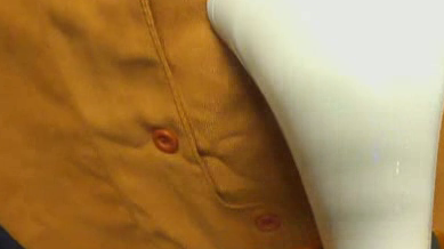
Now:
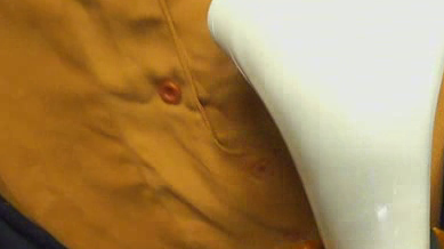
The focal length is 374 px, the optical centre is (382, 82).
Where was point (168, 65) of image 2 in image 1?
[162, 114]
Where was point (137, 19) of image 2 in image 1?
[126, 56]
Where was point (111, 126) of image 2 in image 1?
[99, 166]
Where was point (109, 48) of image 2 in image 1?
[93, 81]
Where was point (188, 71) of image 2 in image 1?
[187, 121]
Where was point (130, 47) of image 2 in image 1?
[118, 88]
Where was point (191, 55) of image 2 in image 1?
[190, 102]
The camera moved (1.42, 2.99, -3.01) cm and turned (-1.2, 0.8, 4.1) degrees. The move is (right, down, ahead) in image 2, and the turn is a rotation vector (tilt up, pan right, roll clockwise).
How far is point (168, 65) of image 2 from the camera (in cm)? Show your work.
Same point in image 1: (162, 114)
Lens distortion: too large to triangulate
Depth ≈ 18.4 cm
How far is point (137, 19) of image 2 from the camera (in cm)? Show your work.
Same point in image 1: (126, 56)
Lens distortion: too large to triangulate
Depth ≈ 16.7 cm
